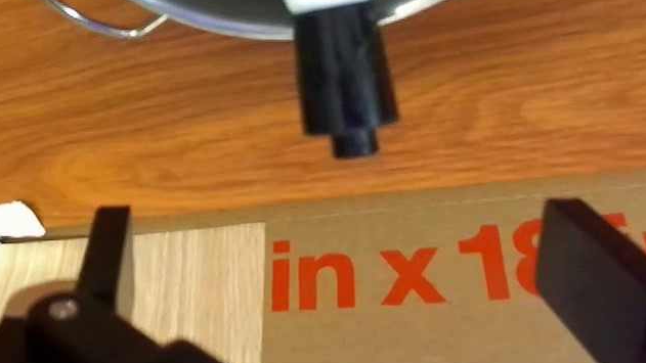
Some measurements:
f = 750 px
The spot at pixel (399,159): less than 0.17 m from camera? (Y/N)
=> N
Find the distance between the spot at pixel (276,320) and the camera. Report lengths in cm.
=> Its depth is about 30.0 cm.
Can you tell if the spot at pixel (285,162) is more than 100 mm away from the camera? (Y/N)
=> Y
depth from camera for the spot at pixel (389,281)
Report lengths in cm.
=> The depth is 29.9 cm.
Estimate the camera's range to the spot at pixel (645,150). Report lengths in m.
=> 0.293 m.
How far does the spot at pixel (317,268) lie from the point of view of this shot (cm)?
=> The spot at pixel (317,268) sits about 30.8 cm away.
